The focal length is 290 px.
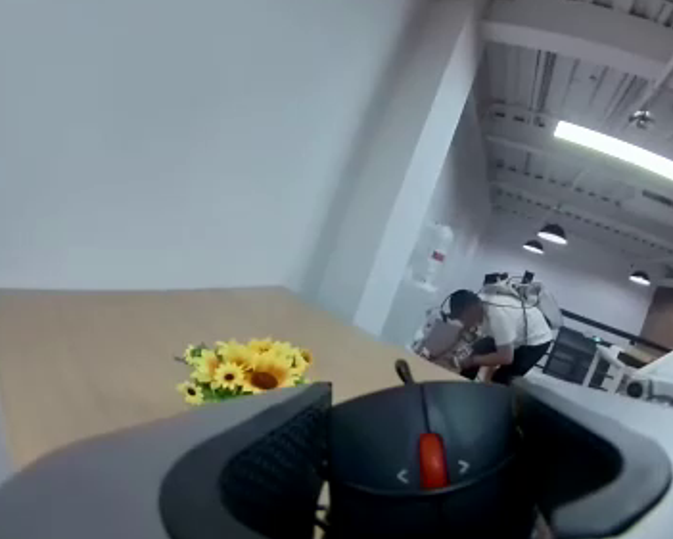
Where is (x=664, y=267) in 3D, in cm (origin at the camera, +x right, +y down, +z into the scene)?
(536.6, 9.6, 292.9)

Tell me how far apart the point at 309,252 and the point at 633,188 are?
157.99 inches

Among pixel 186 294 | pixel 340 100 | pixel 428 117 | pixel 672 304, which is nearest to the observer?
pixel 186 294

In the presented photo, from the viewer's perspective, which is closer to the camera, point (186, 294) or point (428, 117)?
point (186, 294)

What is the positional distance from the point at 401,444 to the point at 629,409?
0.075m

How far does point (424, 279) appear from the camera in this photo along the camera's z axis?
2.027 metres

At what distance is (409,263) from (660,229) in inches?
167.84

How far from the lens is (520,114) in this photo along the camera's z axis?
98.90 inches

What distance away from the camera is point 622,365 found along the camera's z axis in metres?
1.640

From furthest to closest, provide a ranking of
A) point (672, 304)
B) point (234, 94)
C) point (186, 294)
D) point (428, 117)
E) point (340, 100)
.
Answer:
point (672, 304)
point (428, 117)
point (340, 100)
point (186, 294)
point (234, 94)

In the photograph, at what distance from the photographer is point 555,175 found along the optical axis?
333.2cm

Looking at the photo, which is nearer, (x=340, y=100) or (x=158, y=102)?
(x=158, y=102)

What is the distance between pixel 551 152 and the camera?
102.04 inches

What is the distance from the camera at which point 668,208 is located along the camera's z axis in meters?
2.111

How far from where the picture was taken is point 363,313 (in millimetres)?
1509

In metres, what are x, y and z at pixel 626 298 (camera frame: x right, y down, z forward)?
(4.682, 0.596, 3.302)

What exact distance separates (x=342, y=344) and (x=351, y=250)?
0.638 m

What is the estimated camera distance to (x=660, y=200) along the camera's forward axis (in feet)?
7.006

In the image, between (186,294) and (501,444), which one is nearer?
(501,444)

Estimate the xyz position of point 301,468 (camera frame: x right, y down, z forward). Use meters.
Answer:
(-0.015, 0.070, 0.095)

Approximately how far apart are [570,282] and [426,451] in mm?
5256

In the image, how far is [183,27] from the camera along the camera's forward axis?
1.827 ft

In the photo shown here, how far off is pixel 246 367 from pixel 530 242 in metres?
4.841
